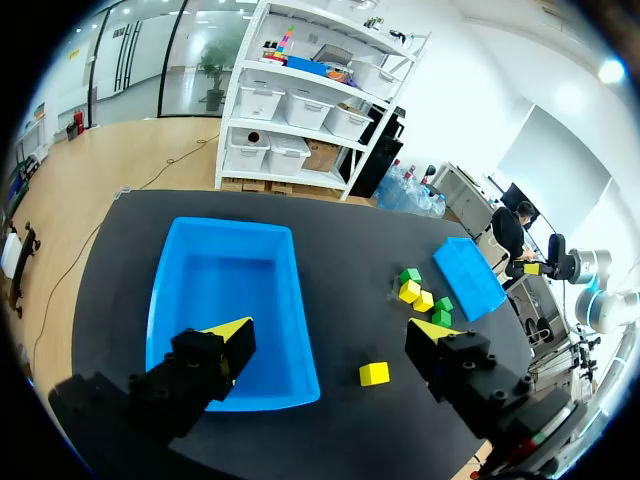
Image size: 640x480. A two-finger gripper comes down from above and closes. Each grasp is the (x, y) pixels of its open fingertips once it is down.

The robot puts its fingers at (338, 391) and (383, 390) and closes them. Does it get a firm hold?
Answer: No

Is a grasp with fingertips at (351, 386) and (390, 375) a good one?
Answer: Yes

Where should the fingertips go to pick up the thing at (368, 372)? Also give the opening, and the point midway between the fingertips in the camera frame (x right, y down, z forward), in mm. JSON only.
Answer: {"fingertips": [[361, 353], [385, 390]], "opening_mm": 71, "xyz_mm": [64, 186, 260]}

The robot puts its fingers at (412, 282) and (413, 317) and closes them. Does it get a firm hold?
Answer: No

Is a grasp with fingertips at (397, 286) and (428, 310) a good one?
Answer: Yes

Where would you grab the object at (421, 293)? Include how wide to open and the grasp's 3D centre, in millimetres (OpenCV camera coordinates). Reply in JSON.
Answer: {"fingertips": [[401, 280], [402, 303]], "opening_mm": 57, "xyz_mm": [142, 92, 391]}

